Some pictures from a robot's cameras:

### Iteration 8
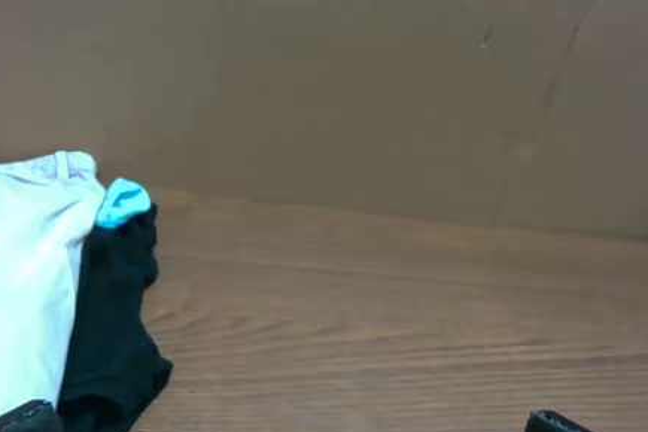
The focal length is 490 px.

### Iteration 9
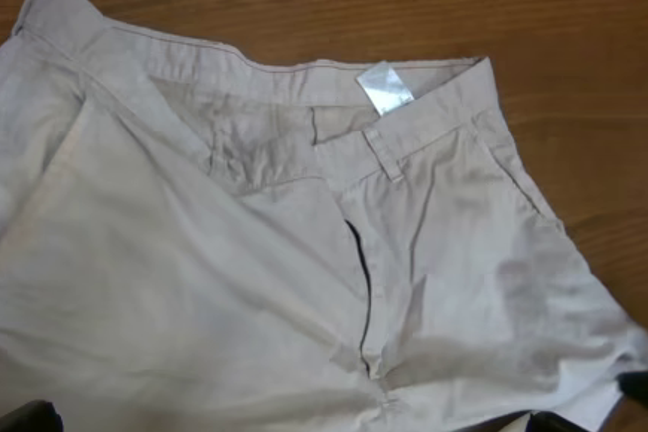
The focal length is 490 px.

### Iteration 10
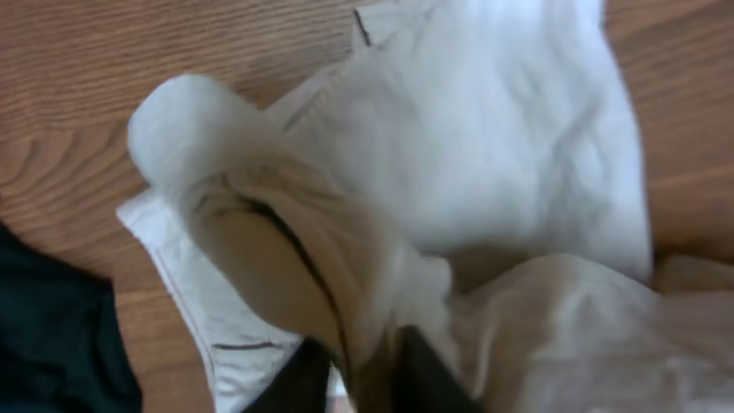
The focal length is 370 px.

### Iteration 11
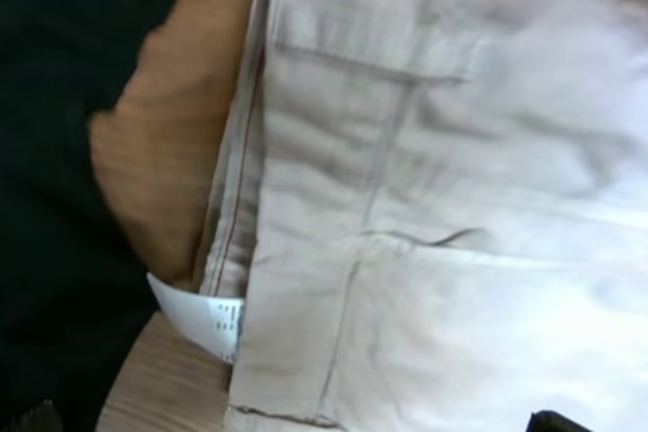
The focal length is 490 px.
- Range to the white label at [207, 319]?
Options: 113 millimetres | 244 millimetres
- 244 millimetres
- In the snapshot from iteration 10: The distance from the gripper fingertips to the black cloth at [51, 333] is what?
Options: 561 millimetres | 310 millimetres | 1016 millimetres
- 310 millimetres
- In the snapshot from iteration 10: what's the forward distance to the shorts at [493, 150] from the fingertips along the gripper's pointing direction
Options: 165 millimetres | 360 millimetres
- 165 millimetres
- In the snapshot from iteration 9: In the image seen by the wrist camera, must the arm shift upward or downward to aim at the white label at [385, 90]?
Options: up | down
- up
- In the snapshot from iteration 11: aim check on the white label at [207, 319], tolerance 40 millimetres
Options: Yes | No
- No
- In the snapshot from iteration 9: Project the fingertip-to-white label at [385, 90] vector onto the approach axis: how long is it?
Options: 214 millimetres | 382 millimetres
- 382 millimetres
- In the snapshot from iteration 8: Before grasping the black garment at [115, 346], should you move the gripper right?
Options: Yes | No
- No
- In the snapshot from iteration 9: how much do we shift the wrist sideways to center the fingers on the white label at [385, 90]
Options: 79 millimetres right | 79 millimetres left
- 79 millimetres right
